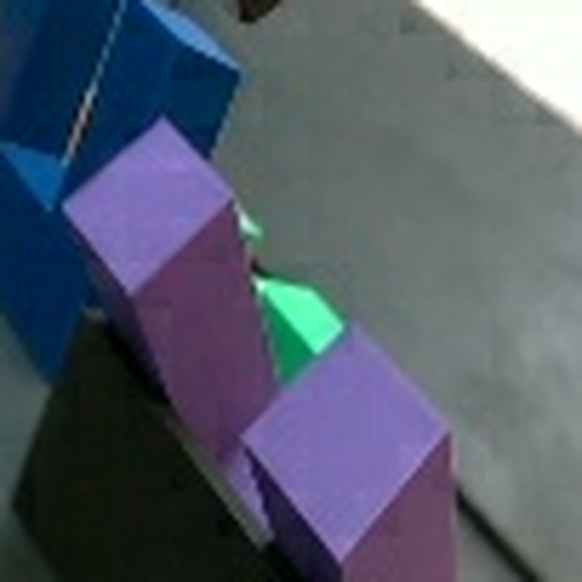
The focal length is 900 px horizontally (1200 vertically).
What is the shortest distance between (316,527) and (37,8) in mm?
221

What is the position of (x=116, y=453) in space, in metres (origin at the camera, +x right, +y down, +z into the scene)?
(-0.043, 0.031, 0.231)

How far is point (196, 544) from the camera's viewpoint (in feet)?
0.698

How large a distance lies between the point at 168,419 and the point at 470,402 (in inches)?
10.10

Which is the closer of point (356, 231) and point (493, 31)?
point (356, 231)

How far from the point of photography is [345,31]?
601 mm

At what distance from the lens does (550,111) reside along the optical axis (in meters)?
0.544

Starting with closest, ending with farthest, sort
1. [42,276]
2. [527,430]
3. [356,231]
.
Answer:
[42,276] < [527,430] < [356,231]

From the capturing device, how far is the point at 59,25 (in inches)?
13.35

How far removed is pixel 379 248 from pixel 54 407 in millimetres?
286

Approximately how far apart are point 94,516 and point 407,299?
27.9cm

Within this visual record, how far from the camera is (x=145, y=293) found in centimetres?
20.6

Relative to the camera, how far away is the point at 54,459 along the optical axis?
245 mm

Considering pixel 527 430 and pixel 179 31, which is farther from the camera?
pixel 527 430

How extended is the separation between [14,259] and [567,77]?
43.4cm

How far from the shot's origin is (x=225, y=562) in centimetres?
20.7

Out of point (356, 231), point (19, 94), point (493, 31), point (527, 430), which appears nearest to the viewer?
point (19, 94)

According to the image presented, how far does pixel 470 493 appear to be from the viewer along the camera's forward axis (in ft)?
1.390

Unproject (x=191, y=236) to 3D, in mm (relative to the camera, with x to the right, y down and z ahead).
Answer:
(-22, -9, 209)

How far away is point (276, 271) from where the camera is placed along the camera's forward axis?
0.510 metres

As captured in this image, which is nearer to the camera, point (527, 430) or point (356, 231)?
point (527, 430)

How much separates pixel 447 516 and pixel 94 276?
9.9 cm

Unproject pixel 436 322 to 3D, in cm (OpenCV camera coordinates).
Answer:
(7.9, 1.3, 47.5)
